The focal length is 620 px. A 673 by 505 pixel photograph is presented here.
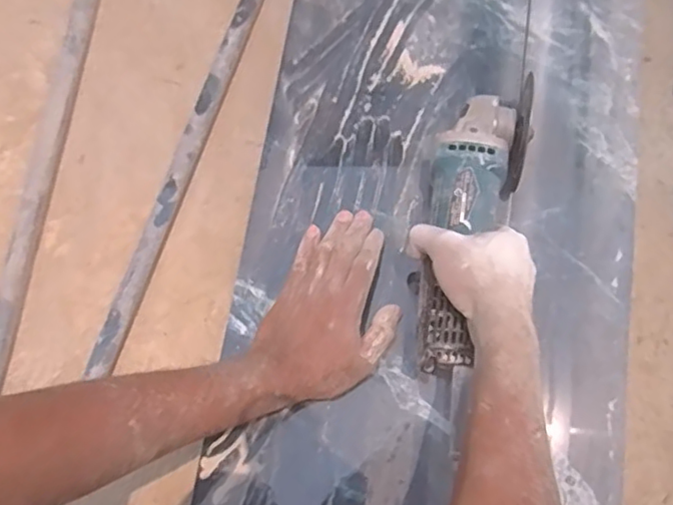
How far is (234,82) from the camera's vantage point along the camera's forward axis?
0.773 meters

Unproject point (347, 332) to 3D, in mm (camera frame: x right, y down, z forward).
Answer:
(10, 66, 514)

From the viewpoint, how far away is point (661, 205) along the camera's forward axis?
2.183 feet

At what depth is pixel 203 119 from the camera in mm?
761

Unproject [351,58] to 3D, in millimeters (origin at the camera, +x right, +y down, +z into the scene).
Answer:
(17, -192, 637)

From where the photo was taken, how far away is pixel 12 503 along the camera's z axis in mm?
346

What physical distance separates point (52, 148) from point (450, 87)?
1.539ft

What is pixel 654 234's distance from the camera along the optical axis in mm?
655

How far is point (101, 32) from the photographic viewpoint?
0.824 m

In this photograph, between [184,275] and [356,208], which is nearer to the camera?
[356,208]

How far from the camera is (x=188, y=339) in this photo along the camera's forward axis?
0.692 metres

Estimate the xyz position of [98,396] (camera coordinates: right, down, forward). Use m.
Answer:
(-0.142, 0.088, 0.394)

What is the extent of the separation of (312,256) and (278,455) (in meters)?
0.173

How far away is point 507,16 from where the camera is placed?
2.071ft

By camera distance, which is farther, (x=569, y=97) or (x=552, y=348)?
(x=569, y=97)

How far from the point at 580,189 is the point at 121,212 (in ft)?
1.650

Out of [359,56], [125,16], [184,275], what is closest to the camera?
[359,56]

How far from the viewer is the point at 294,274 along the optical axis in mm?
562

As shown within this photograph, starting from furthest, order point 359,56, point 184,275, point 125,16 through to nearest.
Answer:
point 125,16 > point 184,275 > point 359,56

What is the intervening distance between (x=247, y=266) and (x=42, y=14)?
48.4cm

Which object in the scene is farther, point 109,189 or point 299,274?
point 109,189

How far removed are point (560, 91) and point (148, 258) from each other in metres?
0.472

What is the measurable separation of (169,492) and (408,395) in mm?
281
